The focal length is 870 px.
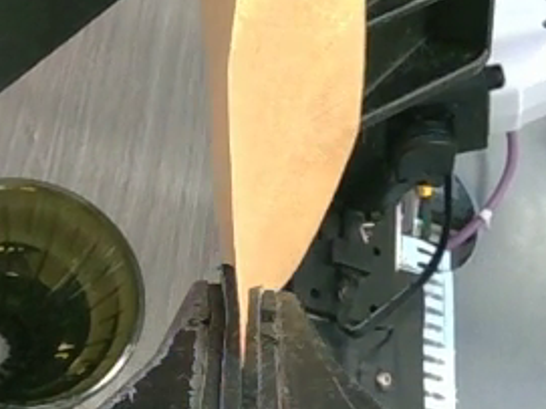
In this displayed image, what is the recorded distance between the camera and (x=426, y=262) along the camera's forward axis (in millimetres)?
573

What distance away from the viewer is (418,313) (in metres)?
0.552

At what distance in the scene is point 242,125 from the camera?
12.9 cm

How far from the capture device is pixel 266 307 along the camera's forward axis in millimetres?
128

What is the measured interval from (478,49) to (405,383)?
343mm

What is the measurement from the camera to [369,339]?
0.525 m

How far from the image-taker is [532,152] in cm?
66.8

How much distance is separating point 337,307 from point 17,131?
0.212m

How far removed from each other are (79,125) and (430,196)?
0.795ft

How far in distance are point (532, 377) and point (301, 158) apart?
0.479 m

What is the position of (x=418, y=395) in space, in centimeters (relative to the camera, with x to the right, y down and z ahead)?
(8.7, 11.4, 52.3)

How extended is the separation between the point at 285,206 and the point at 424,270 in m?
0.430

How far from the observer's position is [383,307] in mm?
534

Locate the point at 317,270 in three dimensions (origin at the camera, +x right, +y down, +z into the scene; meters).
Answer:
(0.027, 0.040, 0.525)

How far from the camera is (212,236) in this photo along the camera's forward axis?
0.516 metres

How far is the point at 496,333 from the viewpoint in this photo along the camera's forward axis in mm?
572

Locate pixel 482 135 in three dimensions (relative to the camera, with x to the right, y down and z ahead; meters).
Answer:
(0.112, -0.037, 0.467)
